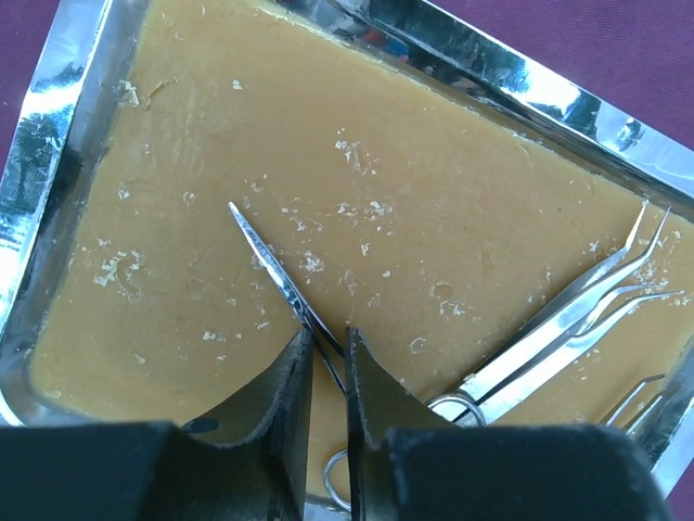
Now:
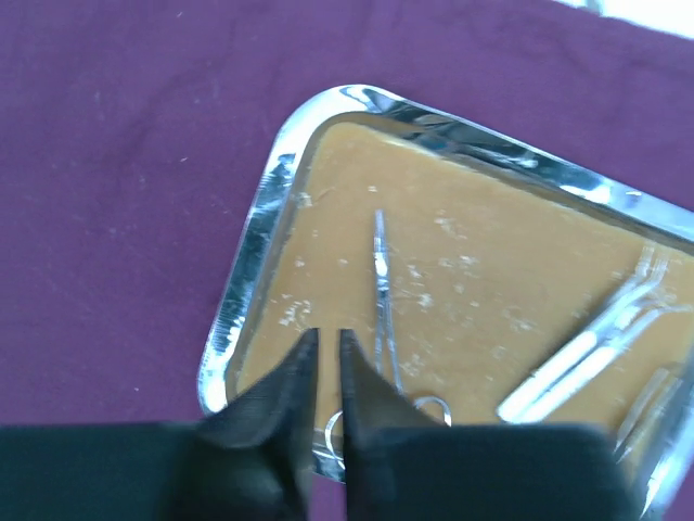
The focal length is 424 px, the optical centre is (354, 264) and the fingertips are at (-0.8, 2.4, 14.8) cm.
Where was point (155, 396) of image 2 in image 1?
out of view
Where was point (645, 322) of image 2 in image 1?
[621, 315]
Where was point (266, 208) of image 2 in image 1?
[52, 96]
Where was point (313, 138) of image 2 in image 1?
out of view
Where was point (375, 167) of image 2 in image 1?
[243, 50]
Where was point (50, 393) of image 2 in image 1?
out of view
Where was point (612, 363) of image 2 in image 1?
[569, 368]
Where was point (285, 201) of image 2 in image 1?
[96, 93]
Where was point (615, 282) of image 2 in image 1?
[588, 257]
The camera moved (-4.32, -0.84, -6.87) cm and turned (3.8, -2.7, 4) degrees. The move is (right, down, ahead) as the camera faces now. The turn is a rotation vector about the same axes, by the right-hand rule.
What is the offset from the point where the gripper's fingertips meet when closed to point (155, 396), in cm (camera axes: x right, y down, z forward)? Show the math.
Match in image 1: out of view, so can't triangulate
Depth ≈ 21.9 cm
Right of the camera = (x - centre x) · depth / focal length = (155 - 354) · 21.9 / 424 = -10.3 cm
Down from the camera = (y - centre y) · depth / focal length = (396 - 264) · 21.9 / 424 = 6.8 cm
From the fingertips = (right, down, depth) - fingertips = (-10.3, 6.8, 21.9) - (-0.8, 2.4, 14.8) = (-9.5, 4.4, 7.1) cm
Between the fingers? no
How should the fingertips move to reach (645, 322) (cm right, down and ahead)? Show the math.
Match in image 1: (621, 315)
Lens distortion: small, but there's too little parallax to triangulate reliably
Depth ≈ 22.2 cm
Right of the camera ≈ 15.5 cm
Down from the camera ≈ 3.1 cm
From the fingertips = (right, down, depth) - fingertips = (15.5, 3.1, 22.2) - (-0.8, 2.4, 14.8) = (16.3, 0.7, 7.4) cm
Between the fingers? no
